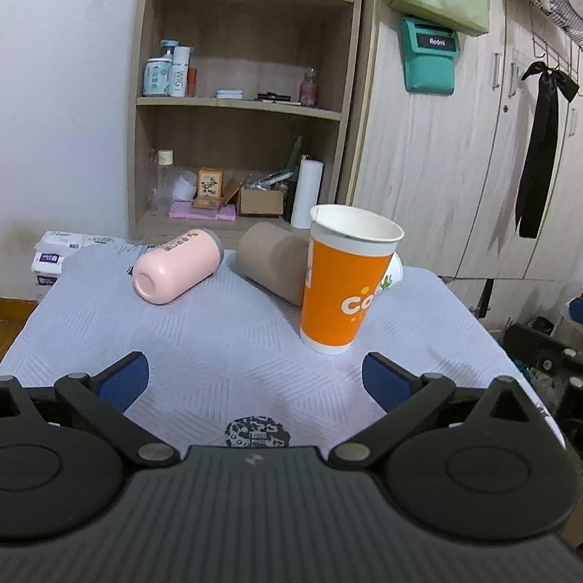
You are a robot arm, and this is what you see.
Seen from the camera, in which direction would pushing the orange paper cup sideways never bring it nearer to the pink tumbler: right or left?
=> right
If every pixel's y is replaced by the image height minus y, which side of the orange paper cup does the pink tumbler land on, right or left?
=> left
